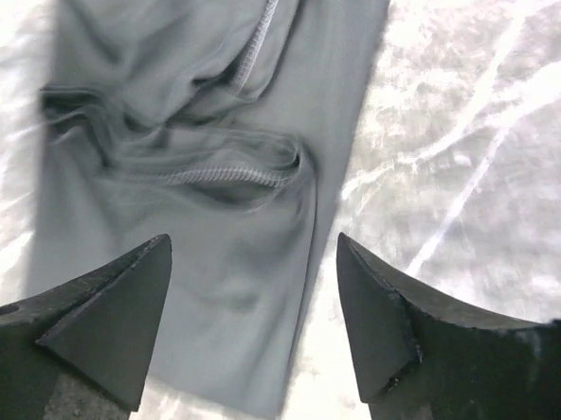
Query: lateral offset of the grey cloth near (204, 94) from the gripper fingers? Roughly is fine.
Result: 3 centimetres left
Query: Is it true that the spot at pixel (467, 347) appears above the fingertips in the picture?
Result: no
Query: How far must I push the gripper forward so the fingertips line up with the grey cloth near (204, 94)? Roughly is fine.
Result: 12 centimetres
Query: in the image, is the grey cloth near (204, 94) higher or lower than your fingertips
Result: higher
